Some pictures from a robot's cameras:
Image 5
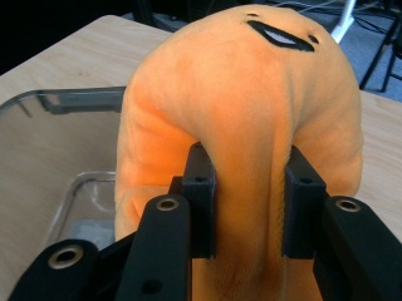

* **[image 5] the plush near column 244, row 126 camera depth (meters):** 0.080
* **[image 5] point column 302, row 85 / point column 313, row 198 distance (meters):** 0.038
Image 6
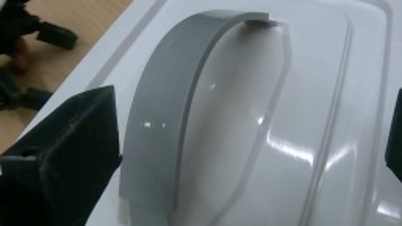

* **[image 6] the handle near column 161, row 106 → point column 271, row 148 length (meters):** 0.055
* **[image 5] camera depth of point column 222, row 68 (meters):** 0.083
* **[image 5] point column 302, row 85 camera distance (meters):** 0.090
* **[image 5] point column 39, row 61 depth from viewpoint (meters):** 0.571
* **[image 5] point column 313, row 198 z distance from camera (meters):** 0.076
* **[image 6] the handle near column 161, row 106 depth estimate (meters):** 0.125
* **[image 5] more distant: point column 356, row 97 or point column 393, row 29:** point column 393, row 29
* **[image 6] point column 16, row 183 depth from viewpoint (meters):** 0.066
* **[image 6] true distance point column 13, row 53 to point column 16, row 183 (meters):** 0.362
